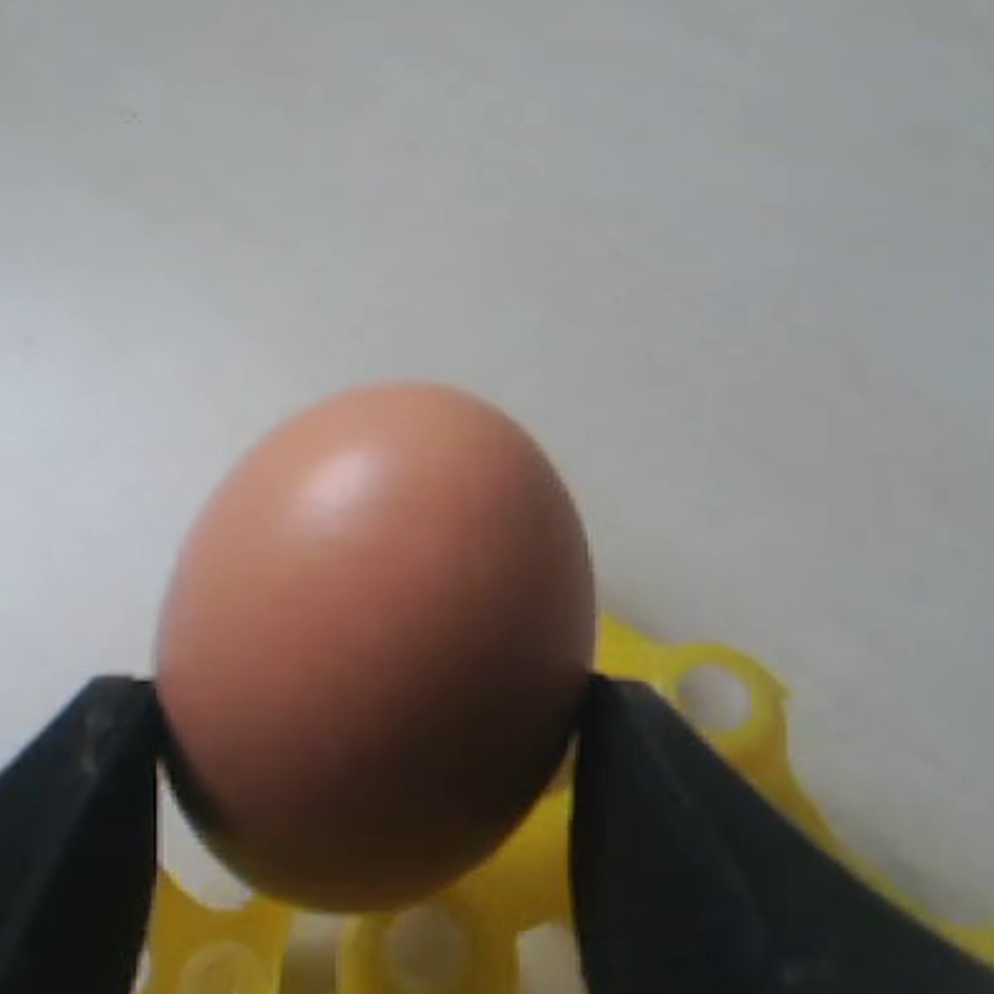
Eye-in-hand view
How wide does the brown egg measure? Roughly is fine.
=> roughly 38 mm
